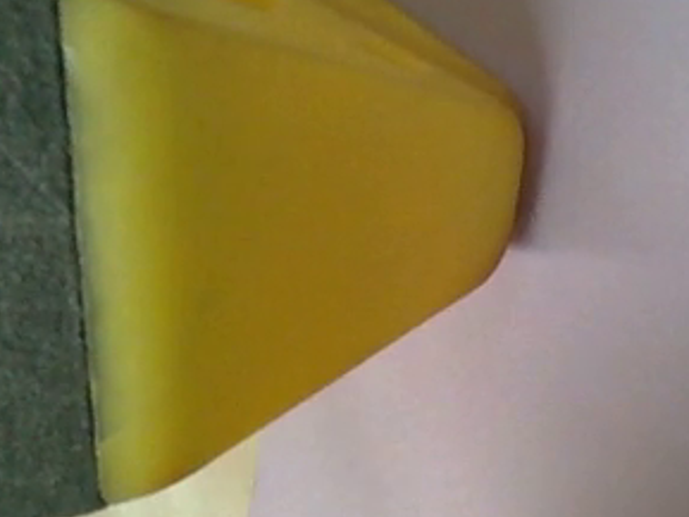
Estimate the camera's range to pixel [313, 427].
around 11.0 cm

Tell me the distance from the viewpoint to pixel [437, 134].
around 7.1 cm

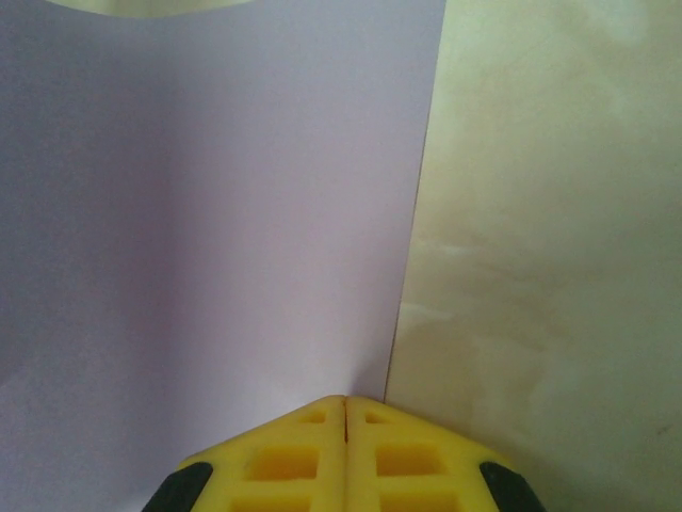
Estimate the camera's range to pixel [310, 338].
around 9.9 cm

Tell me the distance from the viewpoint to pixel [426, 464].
around 7.1 cm

